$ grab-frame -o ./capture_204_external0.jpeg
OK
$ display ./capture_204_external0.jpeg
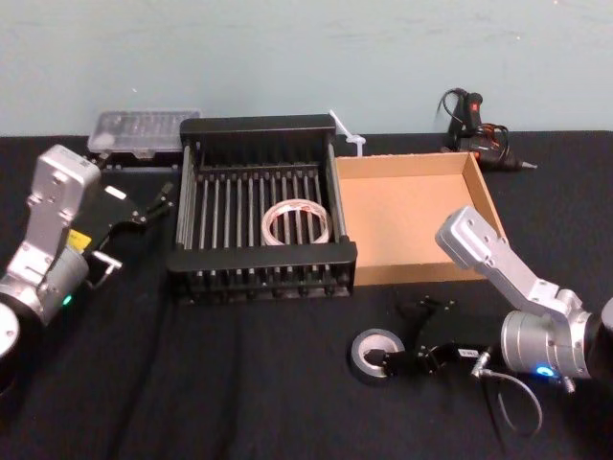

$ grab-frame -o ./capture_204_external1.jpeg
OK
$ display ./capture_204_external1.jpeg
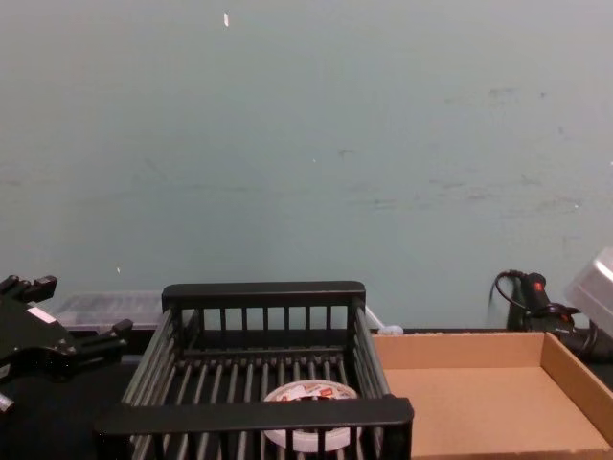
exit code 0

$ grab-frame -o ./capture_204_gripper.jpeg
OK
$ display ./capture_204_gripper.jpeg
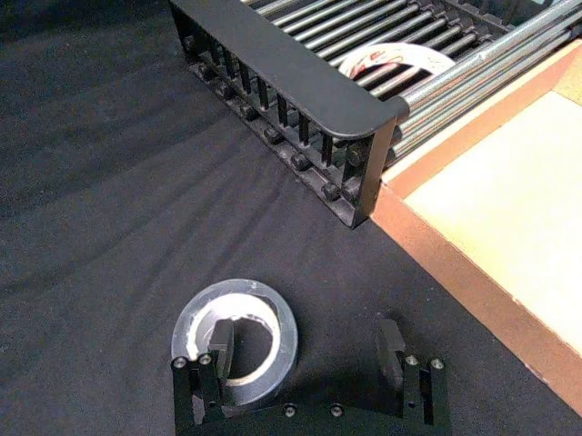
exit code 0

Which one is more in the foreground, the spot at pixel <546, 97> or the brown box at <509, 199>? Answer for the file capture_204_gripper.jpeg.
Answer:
Of the two, the spot at pixel <546, 97> and the brown box at <509, 199>, the one nearest the camera is the brown box at <509, 199>.
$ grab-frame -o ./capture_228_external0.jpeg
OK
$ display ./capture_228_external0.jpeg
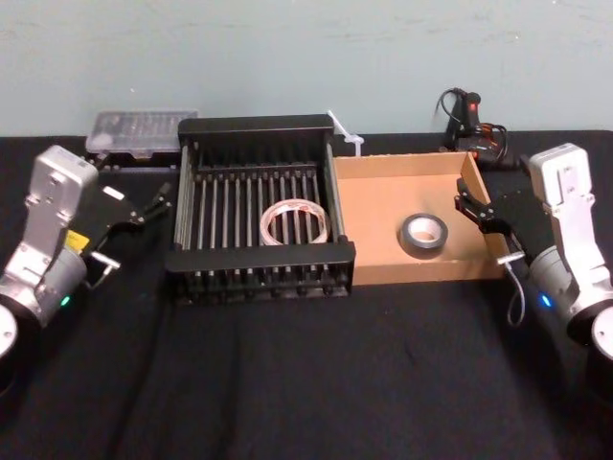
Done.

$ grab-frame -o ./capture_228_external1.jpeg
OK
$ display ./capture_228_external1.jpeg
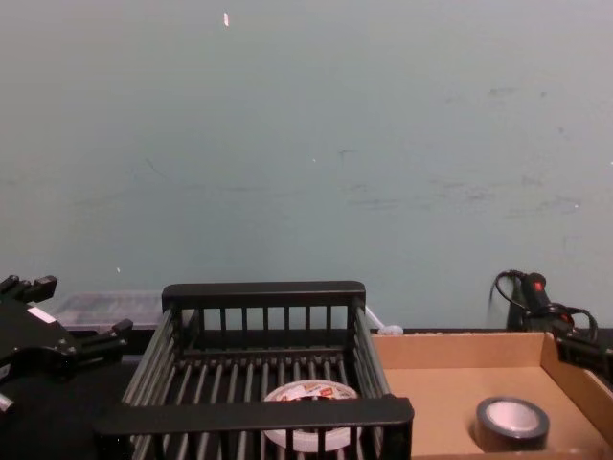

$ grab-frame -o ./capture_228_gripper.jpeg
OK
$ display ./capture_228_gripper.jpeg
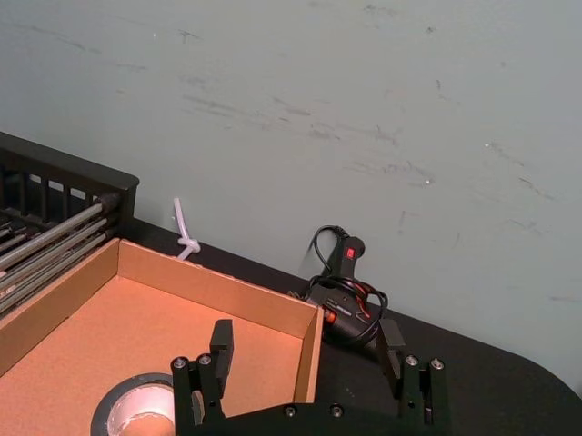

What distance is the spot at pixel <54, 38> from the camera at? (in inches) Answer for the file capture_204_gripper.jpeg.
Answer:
Relative to the camera, the spot at pixel <54, 38> sits at a depth of 14.0 inches.
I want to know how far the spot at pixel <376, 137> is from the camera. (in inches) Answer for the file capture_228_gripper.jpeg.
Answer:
The spot at pixel <376, 137> is at a depth of 13.9 inches.
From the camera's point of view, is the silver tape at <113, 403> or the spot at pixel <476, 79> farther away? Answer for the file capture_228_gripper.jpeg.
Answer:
Between the spot at pixel <476, 79> and the silver tape at <113, 403>, the greater distance from the camera belongs to the spot at pixel <476, 79>.
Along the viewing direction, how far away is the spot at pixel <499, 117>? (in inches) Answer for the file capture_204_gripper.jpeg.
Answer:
The spot at pixel <499, 117> appears at a camera distance of 9.5 inches.
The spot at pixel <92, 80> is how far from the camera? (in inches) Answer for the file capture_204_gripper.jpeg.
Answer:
The camera depth at the spot at pixel <92, 80> is 12.4 inches.
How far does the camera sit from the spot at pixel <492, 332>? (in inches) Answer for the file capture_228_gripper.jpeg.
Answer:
The spot at pixel <492, 332> appears at a camera distance of 16.6 inches.
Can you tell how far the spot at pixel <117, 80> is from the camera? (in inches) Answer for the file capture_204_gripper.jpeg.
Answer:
The distance from the camera to the spot at pixel <117, 80> is 12.3 inches.
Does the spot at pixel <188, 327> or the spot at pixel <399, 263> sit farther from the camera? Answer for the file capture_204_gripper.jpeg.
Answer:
Given the spot at pixel <188, 327> and the spot at pixel <399, 263>, the farther one from the lens is the spot at pixel <399, 263>.
